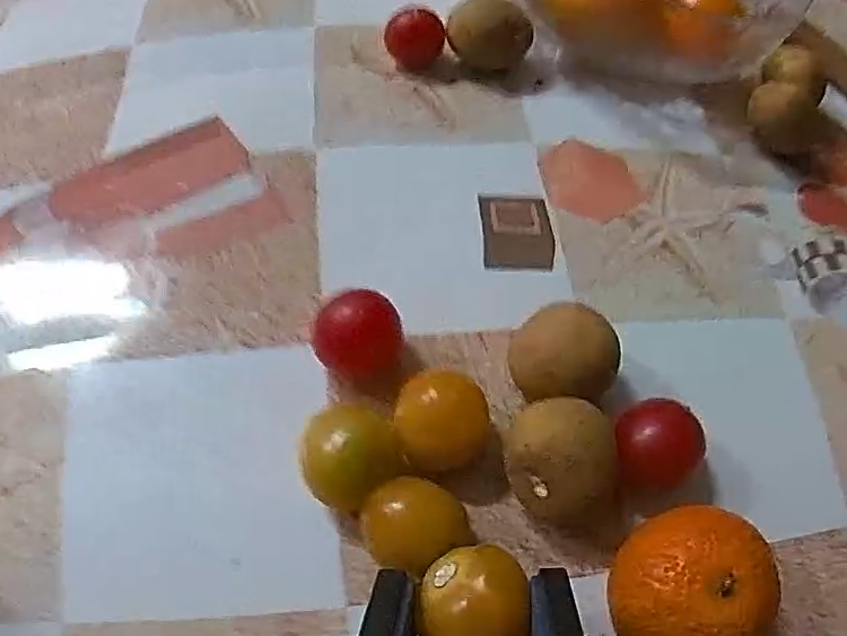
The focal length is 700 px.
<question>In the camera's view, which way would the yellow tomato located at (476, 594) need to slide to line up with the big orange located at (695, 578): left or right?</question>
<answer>right</answer>
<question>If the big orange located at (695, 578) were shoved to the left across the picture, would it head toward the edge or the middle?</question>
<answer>the middle</answer>
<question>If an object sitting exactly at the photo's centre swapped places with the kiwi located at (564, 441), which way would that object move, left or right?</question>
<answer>right</answer>
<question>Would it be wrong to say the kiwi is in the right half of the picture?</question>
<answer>no</answer>
